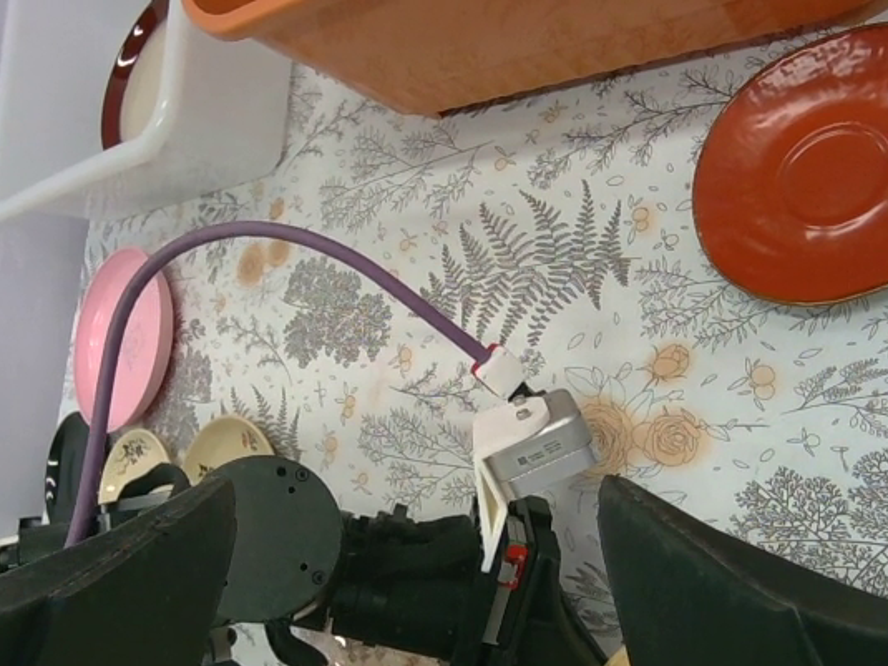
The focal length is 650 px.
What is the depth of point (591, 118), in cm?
37.7
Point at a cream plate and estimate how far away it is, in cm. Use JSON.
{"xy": [231, 439], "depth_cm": 56.4}
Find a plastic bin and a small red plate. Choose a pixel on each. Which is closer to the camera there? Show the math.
Plastic bin: at (424, 57), depth: about 35.1 cm
Small red plate: at (825, 173), depth: about 28.6 cm
Compare the depths: 28.6 < 35.1
Closer to the camera: small red plate
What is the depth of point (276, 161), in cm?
56.5
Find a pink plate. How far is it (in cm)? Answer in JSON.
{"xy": [150, 331], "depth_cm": 68.8}
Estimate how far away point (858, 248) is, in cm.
27.3
